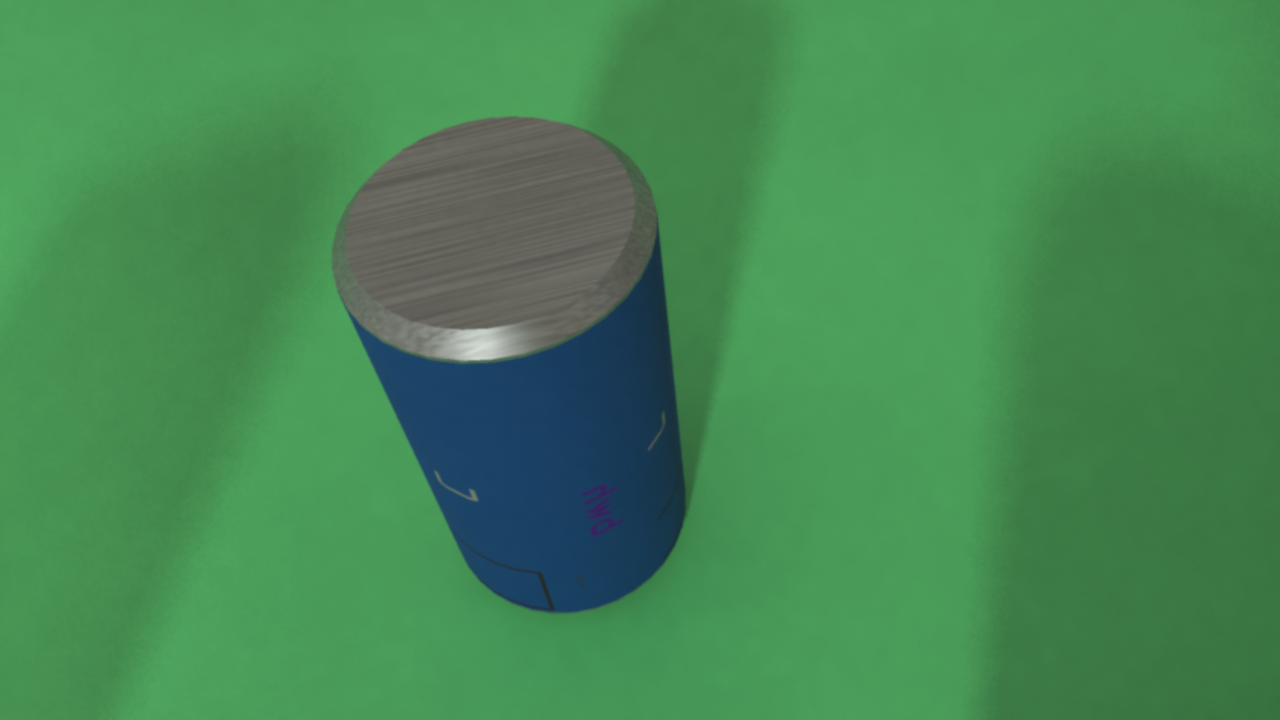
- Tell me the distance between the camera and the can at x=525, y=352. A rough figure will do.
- ~202 mm.
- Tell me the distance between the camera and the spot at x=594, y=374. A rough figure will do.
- ~216 mm.
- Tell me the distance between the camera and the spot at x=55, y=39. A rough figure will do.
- ~476 mm.
